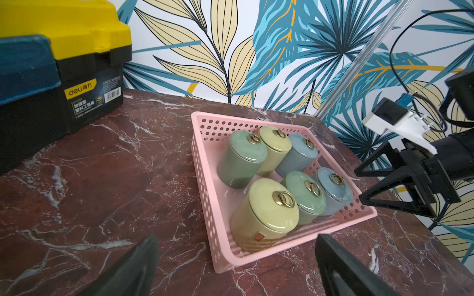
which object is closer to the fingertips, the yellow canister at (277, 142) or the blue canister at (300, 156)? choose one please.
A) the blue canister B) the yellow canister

B) the yellow canister

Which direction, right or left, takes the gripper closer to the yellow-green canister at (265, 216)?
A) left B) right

B) right

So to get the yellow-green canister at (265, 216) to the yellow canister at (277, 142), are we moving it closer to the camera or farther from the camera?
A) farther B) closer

A) farther

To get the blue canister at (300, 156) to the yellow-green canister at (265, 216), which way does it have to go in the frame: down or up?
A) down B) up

A) down

